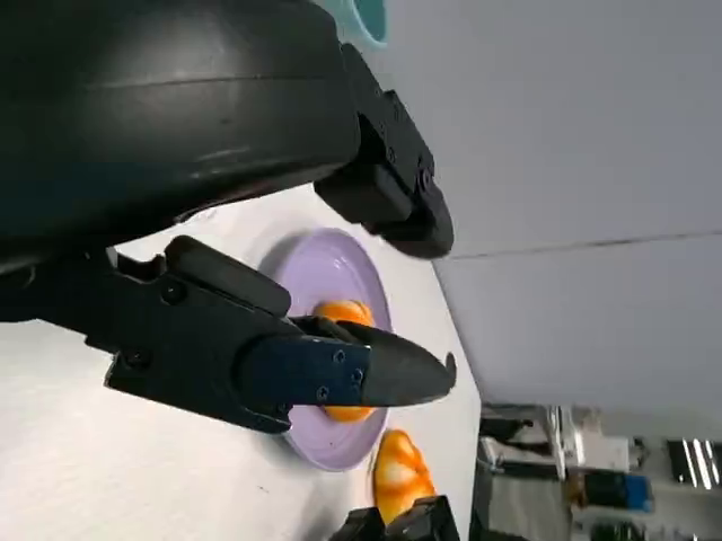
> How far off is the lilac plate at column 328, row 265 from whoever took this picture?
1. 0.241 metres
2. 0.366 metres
2.
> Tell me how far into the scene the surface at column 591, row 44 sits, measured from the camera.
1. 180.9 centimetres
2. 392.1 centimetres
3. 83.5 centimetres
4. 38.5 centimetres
4.
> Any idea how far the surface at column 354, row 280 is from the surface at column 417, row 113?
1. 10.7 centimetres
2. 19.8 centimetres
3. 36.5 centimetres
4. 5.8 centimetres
2.
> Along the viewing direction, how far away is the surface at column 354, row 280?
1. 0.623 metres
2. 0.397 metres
2.
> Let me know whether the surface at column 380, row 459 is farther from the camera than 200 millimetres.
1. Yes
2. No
1.
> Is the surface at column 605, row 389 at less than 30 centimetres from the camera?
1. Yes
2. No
2.
